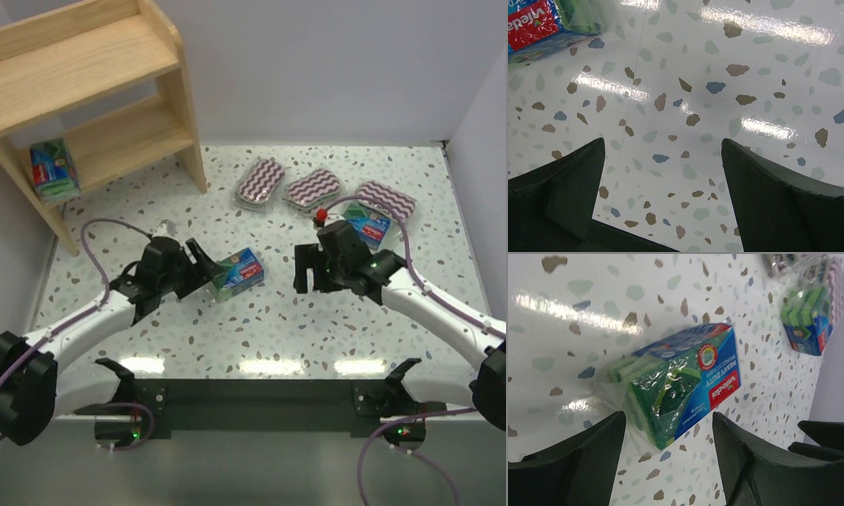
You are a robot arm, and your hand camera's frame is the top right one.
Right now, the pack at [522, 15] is 15.9 cm from the gripper tips.
